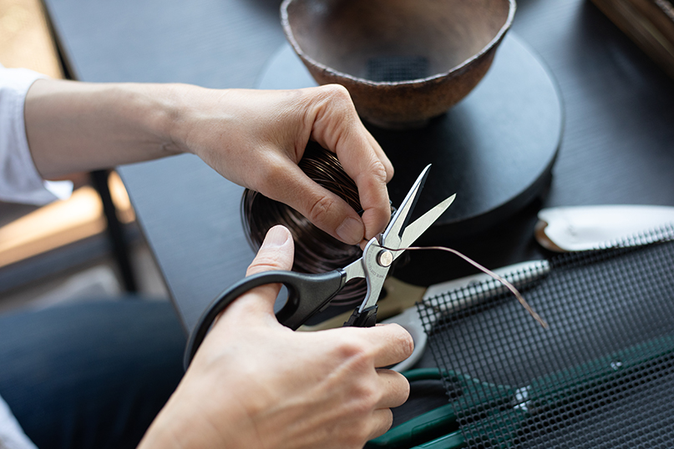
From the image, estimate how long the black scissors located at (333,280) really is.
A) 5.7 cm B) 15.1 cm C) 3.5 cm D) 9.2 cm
B)
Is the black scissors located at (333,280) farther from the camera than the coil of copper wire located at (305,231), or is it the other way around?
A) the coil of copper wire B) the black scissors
A)
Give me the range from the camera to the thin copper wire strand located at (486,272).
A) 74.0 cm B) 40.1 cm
B)
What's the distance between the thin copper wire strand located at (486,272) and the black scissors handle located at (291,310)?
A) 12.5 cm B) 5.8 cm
A)
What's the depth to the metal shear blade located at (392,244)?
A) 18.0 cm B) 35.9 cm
B)
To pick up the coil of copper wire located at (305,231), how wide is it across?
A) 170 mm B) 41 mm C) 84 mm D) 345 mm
C)
